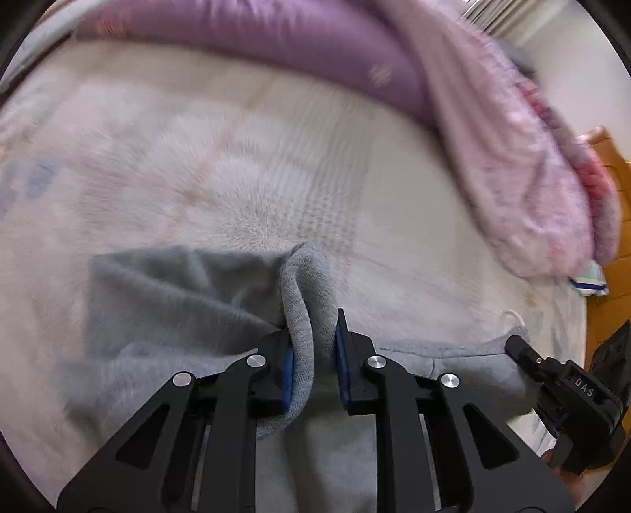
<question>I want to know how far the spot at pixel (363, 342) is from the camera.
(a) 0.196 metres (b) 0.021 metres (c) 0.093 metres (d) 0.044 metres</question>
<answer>(c) 0.093 metres</answer>
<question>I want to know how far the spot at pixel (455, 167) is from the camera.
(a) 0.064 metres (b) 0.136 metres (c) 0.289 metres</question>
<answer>(c) 0.289 metres</answer>
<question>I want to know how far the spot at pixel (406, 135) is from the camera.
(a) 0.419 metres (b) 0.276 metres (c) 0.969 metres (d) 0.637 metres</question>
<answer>(b) 0.276 metres</answer>
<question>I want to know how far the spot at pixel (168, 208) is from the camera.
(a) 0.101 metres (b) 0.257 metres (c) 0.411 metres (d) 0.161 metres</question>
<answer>(d) 0.161 metres</answer>
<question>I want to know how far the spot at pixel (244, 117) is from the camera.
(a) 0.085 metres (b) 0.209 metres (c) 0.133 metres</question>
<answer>(b) 0.209 metres</answer>
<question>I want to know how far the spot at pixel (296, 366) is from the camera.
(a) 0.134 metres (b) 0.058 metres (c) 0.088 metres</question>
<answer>(c) 0.088 metres</answer>
